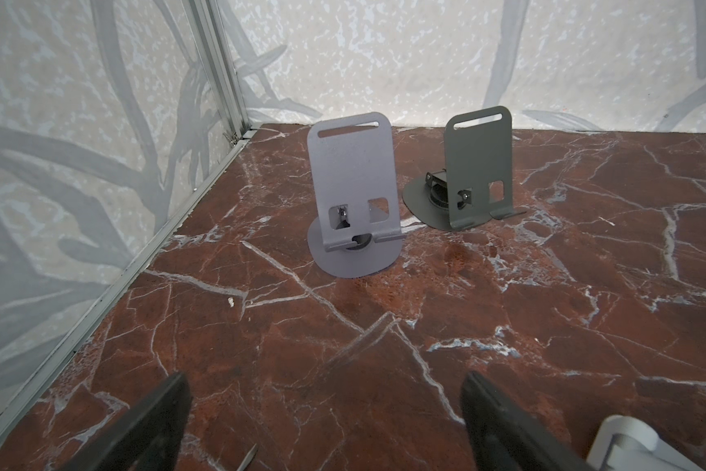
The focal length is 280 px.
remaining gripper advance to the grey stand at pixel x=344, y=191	122 mm
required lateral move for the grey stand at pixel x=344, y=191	Right
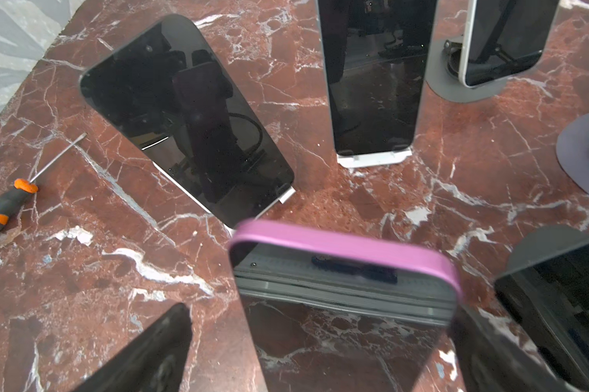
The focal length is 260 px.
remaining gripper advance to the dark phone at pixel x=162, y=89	96 mm
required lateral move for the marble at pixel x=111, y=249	Left
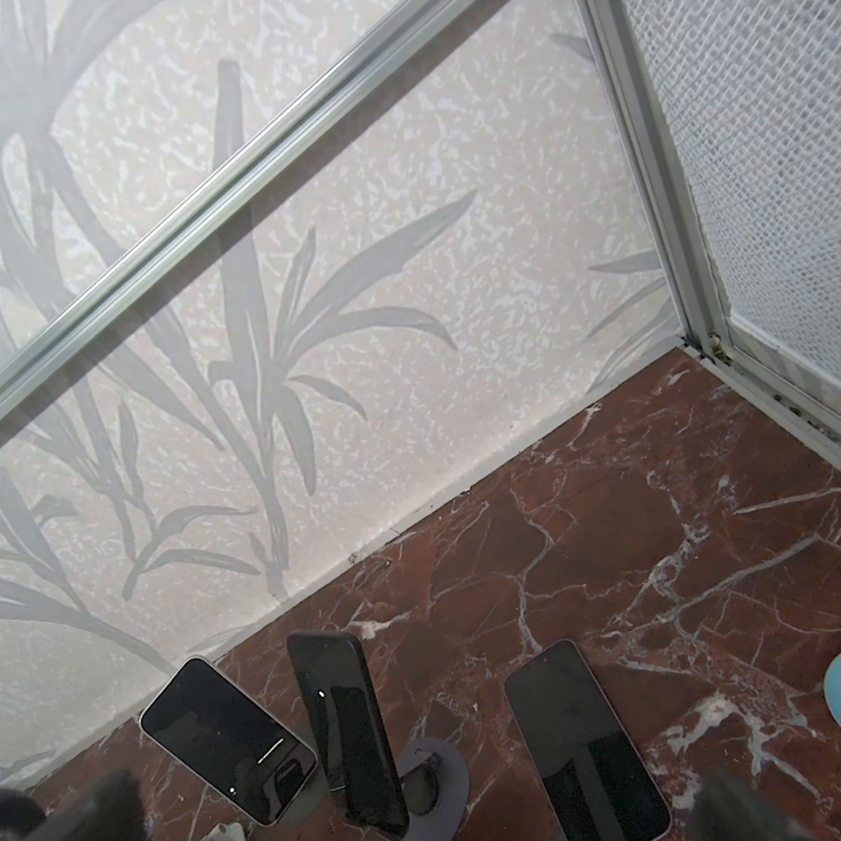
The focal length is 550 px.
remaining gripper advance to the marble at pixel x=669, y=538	345 mm
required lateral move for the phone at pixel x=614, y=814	Right
